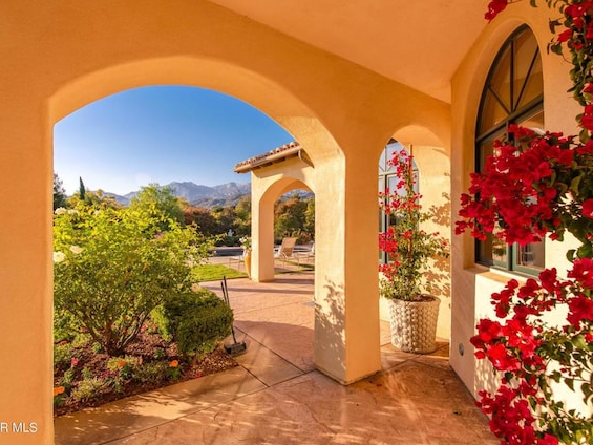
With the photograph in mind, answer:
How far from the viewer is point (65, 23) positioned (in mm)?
2363

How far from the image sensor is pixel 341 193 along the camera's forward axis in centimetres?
392

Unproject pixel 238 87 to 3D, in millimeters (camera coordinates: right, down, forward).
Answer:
(-718, -1679, 3594)

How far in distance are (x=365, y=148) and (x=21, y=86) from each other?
358 centimetres

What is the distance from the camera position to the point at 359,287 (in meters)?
4.00

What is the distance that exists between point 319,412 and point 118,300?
3069 millimetres

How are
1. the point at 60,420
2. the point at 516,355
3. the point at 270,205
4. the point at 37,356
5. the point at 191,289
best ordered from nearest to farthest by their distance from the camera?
1. the point at 516,355
2. the point at 37,356
3. the point at 60,420
4. the point at 191,289
5. the point at 270,205

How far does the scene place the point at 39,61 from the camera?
2263 mm

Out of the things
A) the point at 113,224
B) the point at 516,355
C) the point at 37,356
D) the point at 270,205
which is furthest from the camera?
the point at 270,205

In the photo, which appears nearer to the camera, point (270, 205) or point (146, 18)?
point (146, 18)

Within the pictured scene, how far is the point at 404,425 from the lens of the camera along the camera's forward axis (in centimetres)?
306

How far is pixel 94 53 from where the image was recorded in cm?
247

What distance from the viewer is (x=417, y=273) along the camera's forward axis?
5.24m

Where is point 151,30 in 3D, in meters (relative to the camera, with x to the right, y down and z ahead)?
(-1.35, -1.78, 2.70)

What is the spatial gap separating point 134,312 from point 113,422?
4.55 feet

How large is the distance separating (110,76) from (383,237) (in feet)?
15.5

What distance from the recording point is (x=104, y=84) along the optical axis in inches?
111

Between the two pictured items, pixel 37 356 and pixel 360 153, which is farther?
pixel 360 153

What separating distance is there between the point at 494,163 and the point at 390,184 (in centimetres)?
567

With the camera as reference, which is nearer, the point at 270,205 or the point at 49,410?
the point at 49,410

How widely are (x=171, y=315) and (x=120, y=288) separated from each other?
35.8 inches

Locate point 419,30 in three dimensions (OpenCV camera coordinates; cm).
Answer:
(141, -220, 331)

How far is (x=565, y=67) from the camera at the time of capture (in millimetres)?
2065
